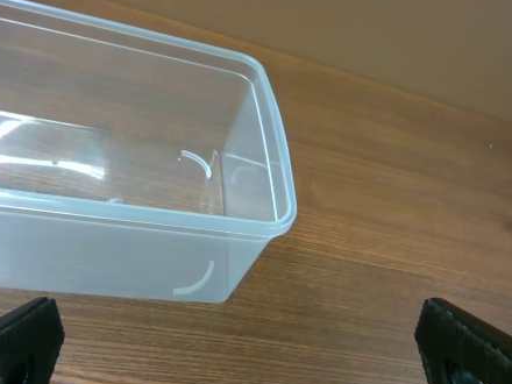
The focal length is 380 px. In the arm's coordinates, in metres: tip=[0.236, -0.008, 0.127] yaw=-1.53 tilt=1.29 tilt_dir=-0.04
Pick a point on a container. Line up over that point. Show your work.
Container: at (80, 165)
Spot straight below the gripper: below the picture
Gap right in the picture: about -0.096 m
Gap up in the picture: about 0.187 m
Picture right, in the arm's axes = (cos(yaw), sin(yaw)) = (cos(-1.53), sin(-1.53)) = (0.041, -0.999)
Picture up, in the arm's axes = (-sin(yaw), cos(yaw)) = (0.999, 0.041)
Move = gap right * picture right + gap up * picture up = -0.096 * (0.041, -0.999) + 0.187 * (0.999, 0.041) = (0.183, 0.104) m
Target = tip + move = (0.236, -0.008) + (0.183, 0.104) = (0.419, 0.096) m
Length of the move = sqrt(0.183^2 + 0.104^2) = 0.210 m
Already lined up (within 0.02 m)? 0.210 >= 0.02, so no
